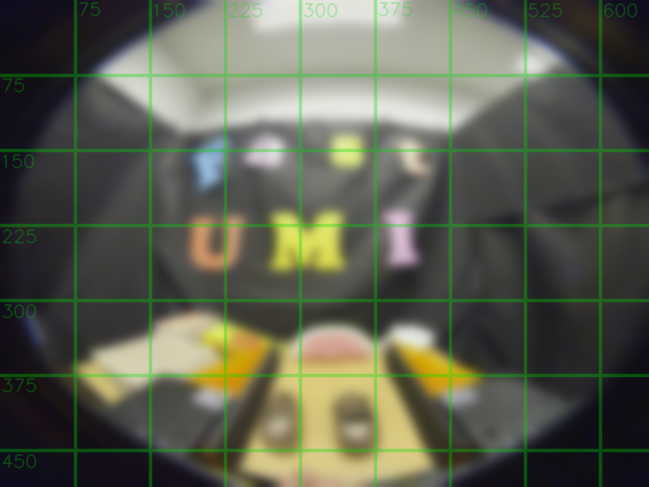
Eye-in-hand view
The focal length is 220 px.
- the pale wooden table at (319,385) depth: 19.2 in
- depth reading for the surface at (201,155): 46.6 in
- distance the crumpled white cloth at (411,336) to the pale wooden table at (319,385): 14.1 in
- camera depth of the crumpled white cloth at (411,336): 24.9 in
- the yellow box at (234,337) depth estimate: 26.3 in
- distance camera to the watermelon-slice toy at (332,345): 25.7 in
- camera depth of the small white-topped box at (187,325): 26.0 in
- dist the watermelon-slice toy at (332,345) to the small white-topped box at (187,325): 22.1 in
